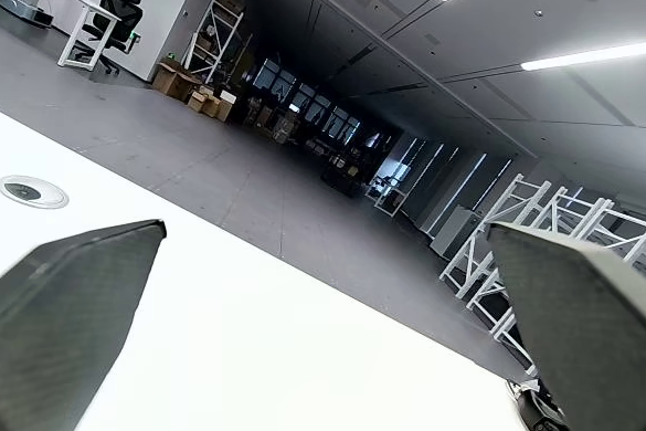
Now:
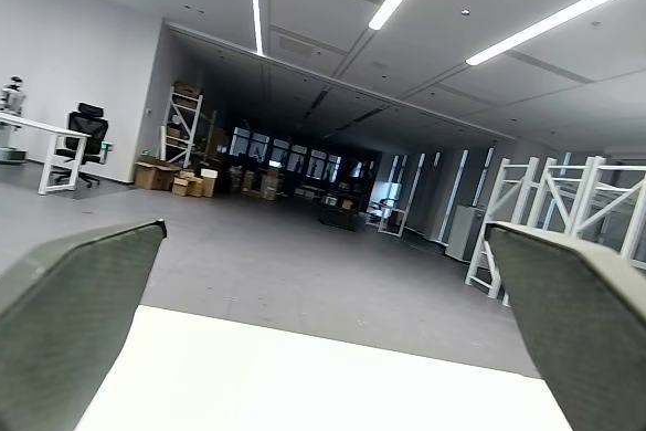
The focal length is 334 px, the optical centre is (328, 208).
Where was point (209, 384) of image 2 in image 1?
[211, 286]
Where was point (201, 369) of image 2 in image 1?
[205, 272]
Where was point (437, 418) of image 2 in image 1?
[397, 377]
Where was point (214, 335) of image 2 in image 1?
[220, 247]
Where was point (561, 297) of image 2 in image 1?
on the gripper
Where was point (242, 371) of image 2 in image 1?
[240, 286]
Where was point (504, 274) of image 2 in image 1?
on the gripper
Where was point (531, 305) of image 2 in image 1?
on the gripper
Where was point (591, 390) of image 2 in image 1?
on the gripper
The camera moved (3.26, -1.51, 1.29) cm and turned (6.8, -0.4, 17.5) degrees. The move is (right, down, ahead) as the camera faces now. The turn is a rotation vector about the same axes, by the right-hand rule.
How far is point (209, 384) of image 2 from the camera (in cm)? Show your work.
Match in image 1: (211, 286)
Lens distortion: small
With the camera's turn undone = (211, 286) rotated by (-6.8, 0.4, -17.5) degrees = (245, 361)
Shift in x = 245 − 209 = 36 px
Pixels from centre = 245 − 328 = -83 px
Depth = (focal length × move right − pixels from centre × move ahead) / shift = (334 × 3.26 − (-83) × 1.29) / 36 = (1088.84 − (-107.07)) / 36 = 1195.91 / 36 = 33.2 cm
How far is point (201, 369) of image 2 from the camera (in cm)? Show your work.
Match in image 1: (205, 272)
Lens distortion: small
With the camera's turn undone = (205, 272) rotated by (-6.8, 0.4, -17.5) degrees = (235, 349)
Shift in x = 235 − 201 = 34 px
Pixels from centre = 235 − 328 = -93 px
Depth = (focal length × move right − pixels from centre × move ahead) / shift = (334 × 3.26 − (-93) × 1.29) / 34 = (1088.84 − (-119.97)) / 34 = 1208.81 / 34 = 35.6 cm
